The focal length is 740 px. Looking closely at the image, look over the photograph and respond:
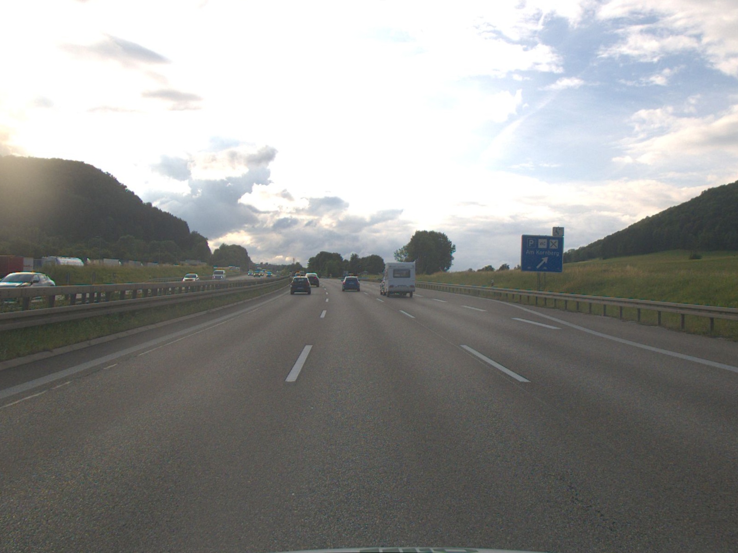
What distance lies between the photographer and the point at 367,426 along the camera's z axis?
7.69 metres

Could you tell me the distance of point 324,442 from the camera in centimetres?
700

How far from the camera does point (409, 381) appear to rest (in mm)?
10882

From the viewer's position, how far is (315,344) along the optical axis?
56.7 ft

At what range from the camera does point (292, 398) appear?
31.1 ft

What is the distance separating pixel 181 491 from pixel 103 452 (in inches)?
61.4

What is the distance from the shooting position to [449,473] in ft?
19.4

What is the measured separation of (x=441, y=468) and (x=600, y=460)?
1.45m

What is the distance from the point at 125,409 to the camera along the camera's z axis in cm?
879

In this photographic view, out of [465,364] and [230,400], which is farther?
[465,364]

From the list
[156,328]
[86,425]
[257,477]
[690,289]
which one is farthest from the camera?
[690,289]

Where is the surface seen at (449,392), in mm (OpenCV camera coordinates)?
(1094, 1492, 10047)

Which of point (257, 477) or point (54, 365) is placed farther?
point (54, 365)

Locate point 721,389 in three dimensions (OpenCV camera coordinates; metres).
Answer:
(4.89, 1.49, 10.26)

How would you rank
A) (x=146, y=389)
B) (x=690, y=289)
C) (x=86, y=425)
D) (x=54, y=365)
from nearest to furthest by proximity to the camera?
(x=86, y=425)
(x=146, y=389)
(x=54, y=365)
(x=690, y=289)

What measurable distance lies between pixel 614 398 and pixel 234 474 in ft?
18.1

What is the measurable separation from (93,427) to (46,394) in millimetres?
2599

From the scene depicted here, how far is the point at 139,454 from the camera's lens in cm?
650

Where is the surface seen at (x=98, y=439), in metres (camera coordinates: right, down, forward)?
(-2.56, 1.47, 7.09)

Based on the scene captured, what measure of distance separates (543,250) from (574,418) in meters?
46.1

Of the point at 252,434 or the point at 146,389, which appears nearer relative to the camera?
the point at 252,434

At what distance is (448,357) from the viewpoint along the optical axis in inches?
564

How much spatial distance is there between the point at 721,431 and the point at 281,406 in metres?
4.83
